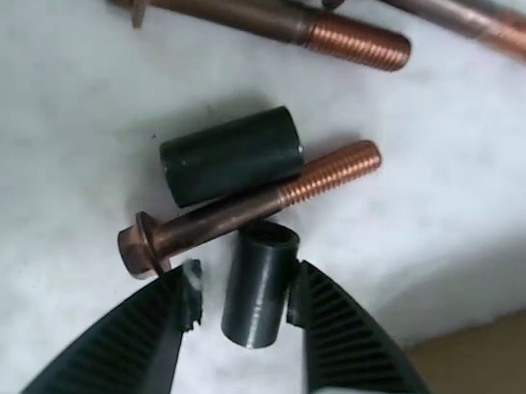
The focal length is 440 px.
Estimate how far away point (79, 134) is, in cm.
11.6
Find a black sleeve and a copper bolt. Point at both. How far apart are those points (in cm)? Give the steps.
Black sleeve: pixel (260, 286), depth: about 11.8 cm
Copper bolt: pixel (245, 207), depth: about 11.5 cm
Offset in the image plane: about 2.1 cm
Depth offset = 11.8 - 11.5 = 0.3 cm
Distance = sqrt(offset in the image plane^2 + depth offset^2) = sqrt(2.1^2 + 0.3^2) = 2.1 cm
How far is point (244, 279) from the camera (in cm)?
11.9
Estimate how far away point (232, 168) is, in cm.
10.5
